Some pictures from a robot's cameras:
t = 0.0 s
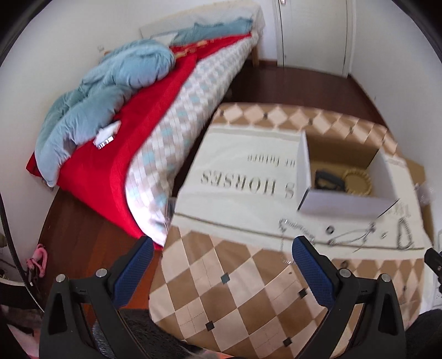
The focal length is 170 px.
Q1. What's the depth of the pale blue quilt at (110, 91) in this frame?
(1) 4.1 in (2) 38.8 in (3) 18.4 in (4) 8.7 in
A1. (3)

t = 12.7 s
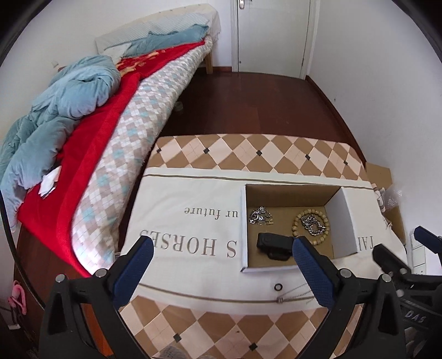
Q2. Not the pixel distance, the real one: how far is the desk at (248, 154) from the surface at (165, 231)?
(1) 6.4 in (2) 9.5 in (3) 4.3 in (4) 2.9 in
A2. (2)

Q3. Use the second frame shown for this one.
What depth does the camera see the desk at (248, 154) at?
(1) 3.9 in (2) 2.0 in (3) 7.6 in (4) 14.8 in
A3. (4)

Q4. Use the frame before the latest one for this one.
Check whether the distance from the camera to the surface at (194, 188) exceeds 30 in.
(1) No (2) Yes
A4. (1)

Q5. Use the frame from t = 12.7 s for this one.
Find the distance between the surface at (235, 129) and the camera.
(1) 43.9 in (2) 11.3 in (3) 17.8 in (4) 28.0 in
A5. (1)

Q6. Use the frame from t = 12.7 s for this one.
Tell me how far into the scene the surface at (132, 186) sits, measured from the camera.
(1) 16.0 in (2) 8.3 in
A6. (1)

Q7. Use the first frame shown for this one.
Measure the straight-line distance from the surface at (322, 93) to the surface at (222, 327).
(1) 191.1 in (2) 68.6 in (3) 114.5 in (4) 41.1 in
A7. (2)

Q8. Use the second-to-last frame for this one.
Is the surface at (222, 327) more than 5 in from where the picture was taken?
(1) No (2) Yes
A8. (2)

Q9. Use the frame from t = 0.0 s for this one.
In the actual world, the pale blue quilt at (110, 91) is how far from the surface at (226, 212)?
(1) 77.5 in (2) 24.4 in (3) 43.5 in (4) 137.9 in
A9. (2)

